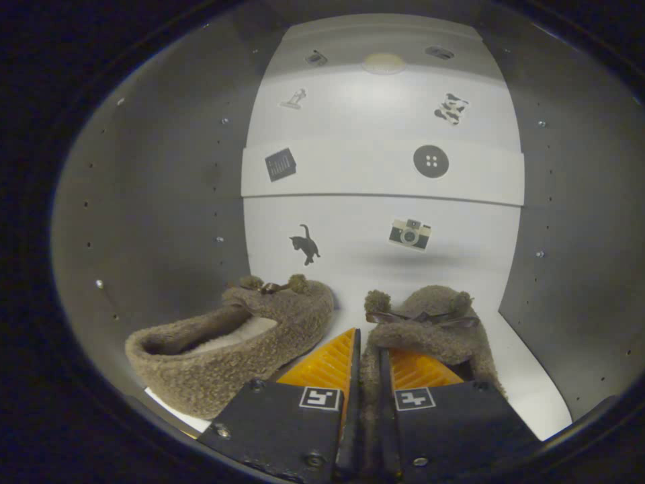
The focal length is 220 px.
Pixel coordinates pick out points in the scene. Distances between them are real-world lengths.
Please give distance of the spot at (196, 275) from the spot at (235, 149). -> The distance separating the spot at (196, 275) and the spot at (235, 149) is roughly 0.182 metres.
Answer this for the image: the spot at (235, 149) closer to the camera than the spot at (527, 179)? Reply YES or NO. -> NO
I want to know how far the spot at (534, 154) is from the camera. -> By my estimate, the spot at (534, 154) is 0.132 metres from the camera.
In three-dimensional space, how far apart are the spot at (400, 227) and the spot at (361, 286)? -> distance from the spot at (400, 227) to the spot at (361, 286) is roughly 0.096 metres
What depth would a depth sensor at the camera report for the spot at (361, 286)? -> From the lens, the spot at (361, 286) is about 0.265 metres away.
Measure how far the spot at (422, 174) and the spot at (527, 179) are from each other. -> Going straight from the spot at (422, 174) to the spot at (527, 179) covers 0.129 metres.
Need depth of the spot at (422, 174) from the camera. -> The spot at (422, 174) has a depth from the camera of 0.210 metres.
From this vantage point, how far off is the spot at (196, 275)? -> The spot at (196, 275) appears at a camera distance of 0.215 metres.
